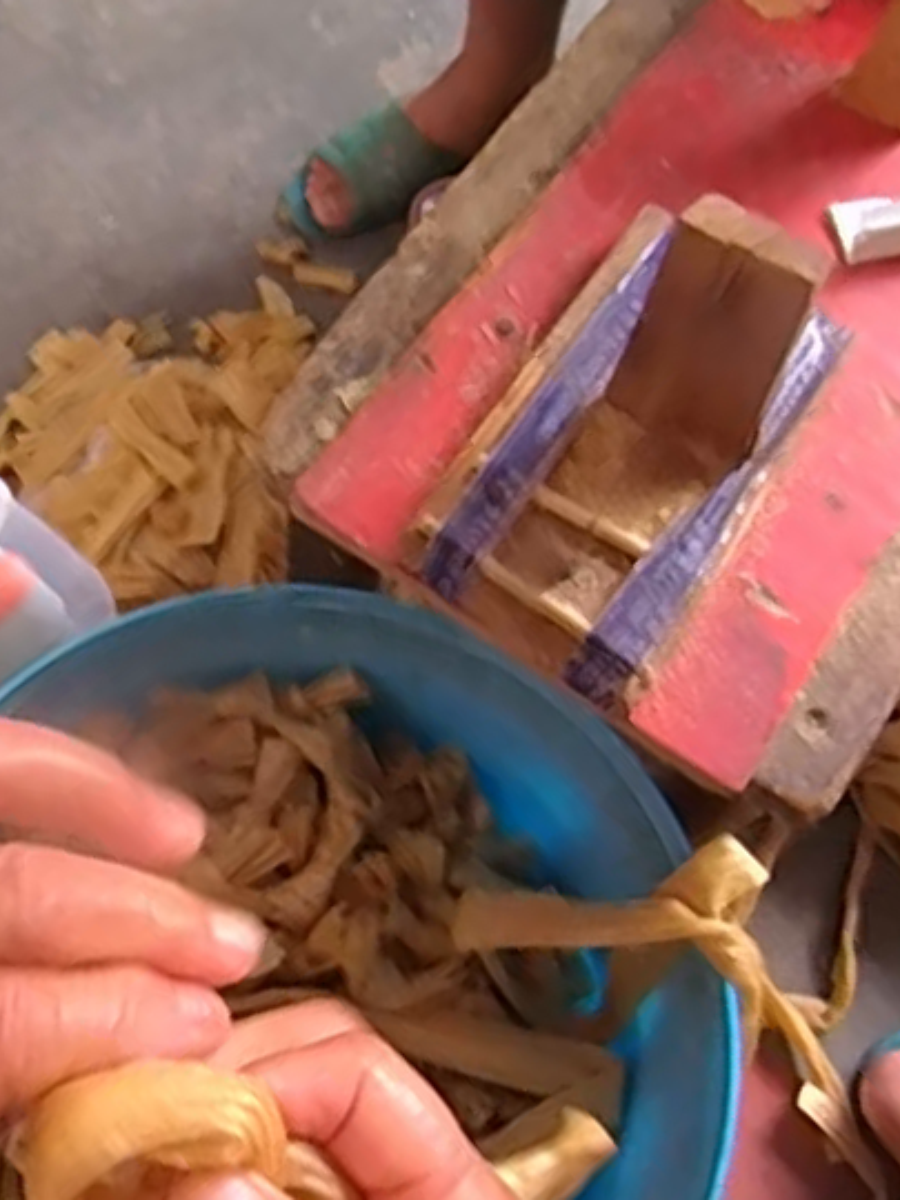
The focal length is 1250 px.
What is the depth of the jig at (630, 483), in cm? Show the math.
Endpoints: (774, 222), (510, 647)
Actual span ≈ 15.2 cm
Span in pixels = √((774 - 510)² + (647 - 222)²) = 500 px
Depth = focal length × actual span / span in pixels = 1250 × 15.2 / 500 = 38.0 cm
